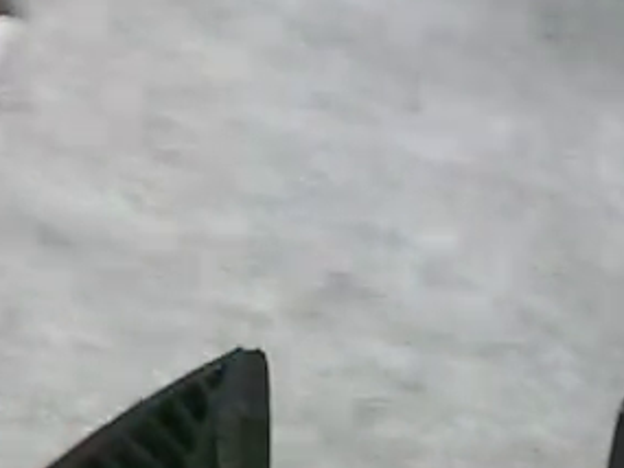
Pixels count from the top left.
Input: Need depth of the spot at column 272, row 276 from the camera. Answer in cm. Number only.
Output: 21.4
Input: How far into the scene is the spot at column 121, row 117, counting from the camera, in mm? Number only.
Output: 197
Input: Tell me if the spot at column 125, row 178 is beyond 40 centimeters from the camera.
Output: Nope
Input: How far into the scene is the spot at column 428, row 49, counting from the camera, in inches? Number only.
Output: 7.4
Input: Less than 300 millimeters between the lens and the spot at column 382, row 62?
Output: Yep
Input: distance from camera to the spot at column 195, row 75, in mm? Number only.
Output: 192
